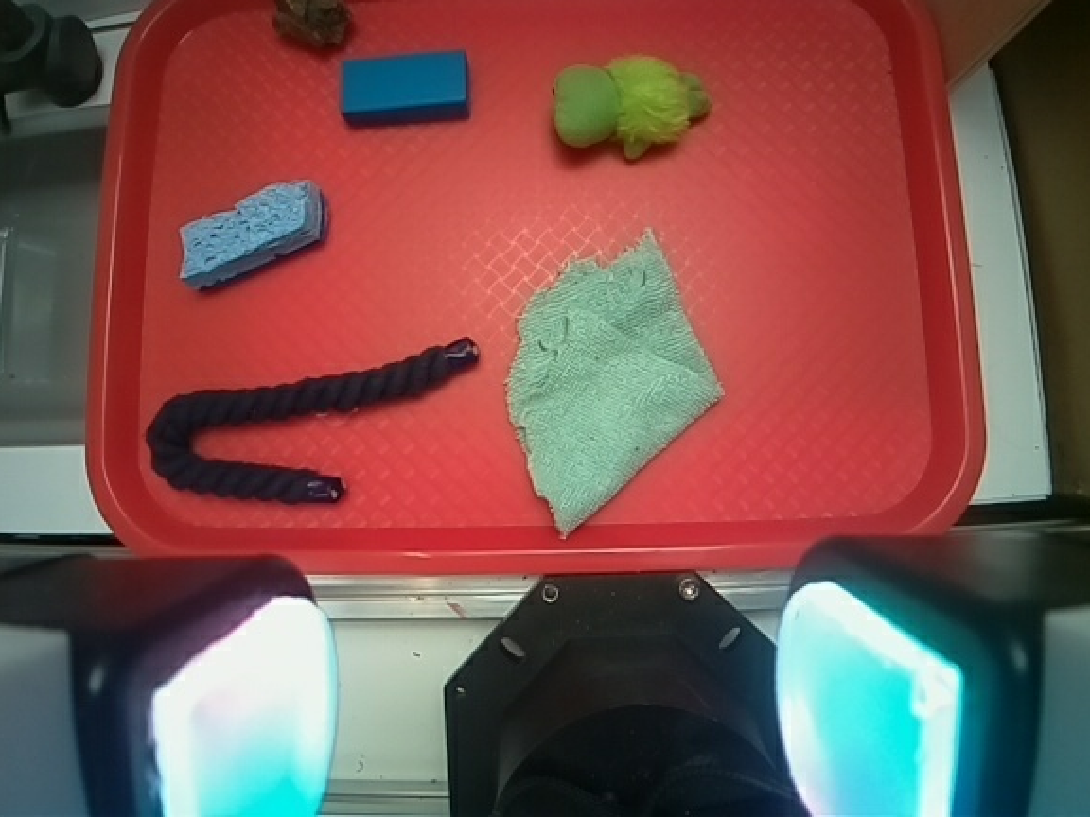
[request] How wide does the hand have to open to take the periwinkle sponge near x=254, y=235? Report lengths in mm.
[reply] Around 30mm, I'd say.
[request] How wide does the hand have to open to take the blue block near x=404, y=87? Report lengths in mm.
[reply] Around 31mm, I'd say.
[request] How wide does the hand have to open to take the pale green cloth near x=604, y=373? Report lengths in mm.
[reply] Around 93mm, I'd say.
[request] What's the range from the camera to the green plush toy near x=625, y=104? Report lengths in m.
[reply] 0.273m, roughly.
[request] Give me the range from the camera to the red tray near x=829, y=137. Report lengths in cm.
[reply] Roughly 29.7cm from the viewpoint.
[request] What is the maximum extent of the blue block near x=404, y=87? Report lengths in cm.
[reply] That's around 6.1cm.
